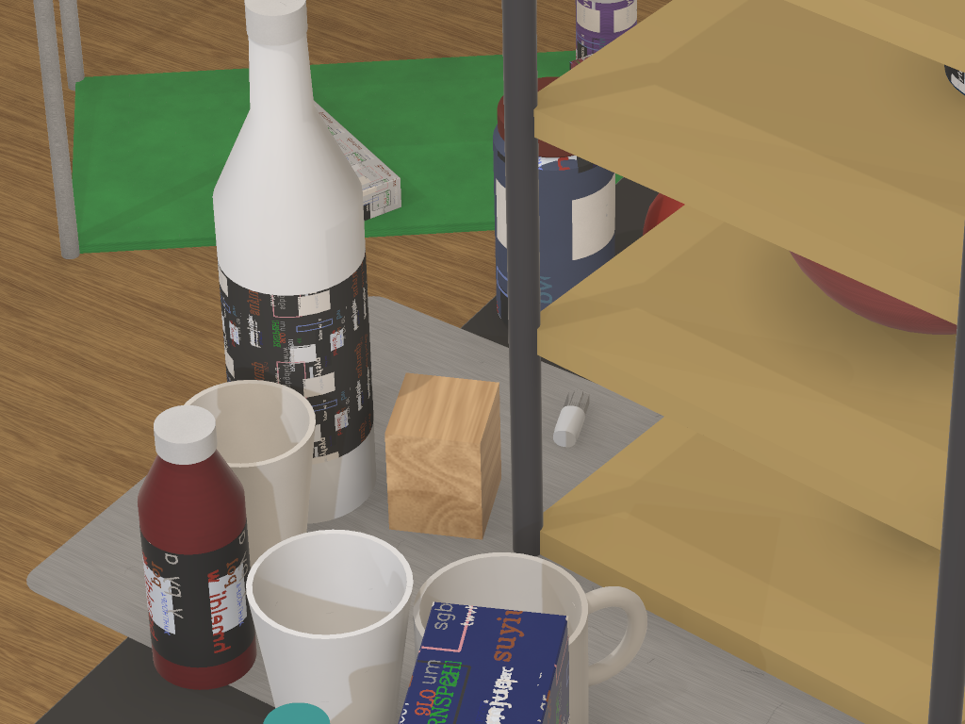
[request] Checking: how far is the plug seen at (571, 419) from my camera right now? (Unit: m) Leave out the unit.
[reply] 1.98
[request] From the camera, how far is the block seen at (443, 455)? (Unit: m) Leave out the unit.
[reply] 1.89
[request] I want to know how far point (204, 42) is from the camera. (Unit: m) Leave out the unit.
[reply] 3.83
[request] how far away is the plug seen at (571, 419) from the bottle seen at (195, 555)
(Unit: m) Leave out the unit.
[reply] 0.28
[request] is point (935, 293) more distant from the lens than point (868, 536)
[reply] No.
